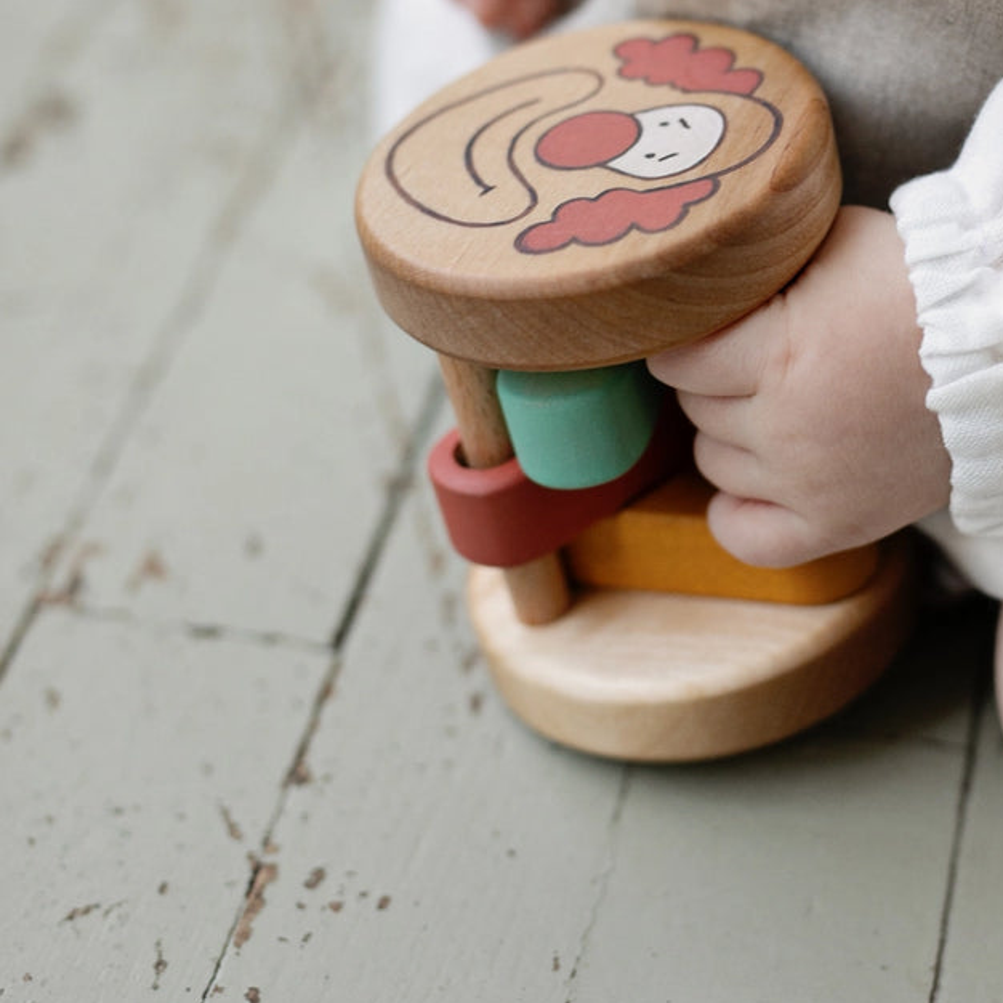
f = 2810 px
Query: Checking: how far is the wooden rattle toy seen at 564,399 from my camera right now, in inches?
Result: I'd estimate 17.5 inches.
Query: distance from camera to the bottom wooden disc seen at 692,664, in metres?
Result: About 0.476 metres.
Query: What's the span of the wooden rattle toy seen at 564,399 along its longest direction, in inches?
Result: I'd put the wooden rattle toy seen at 564,399 at 4.6 inches.
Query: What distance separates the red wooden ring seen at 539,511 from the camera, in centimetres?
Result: It's 46.6 centimetres away.
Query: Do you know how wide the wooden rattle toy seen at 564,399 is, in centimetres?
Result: Close to 6.6 centimetres.
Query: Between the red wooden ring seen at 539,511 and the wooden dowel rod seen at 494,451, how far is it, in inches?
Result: ~0.5 inches
